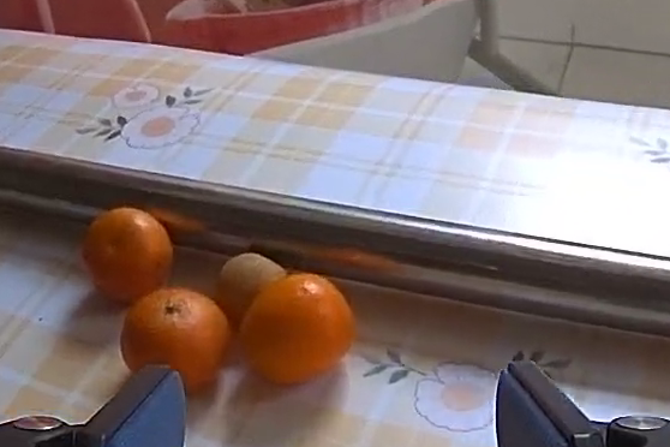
Q: The orange seen at (298,326) is fixed in place; which horizontal direction should the long metal pole seen at (512,272) be shifted to reach it?
A: left
Q: Is the orange seen at (298,326) slimmer than 90mm? True or false?
A: true
